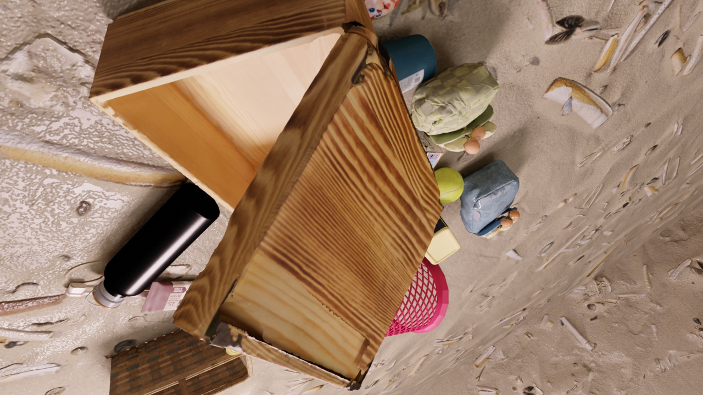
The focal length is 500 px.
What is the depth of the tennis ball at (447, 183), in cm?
92.4
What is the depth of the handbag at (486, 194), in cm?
102.6
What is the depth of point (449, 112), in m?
0.634
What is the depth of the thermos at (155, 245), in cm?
67.8
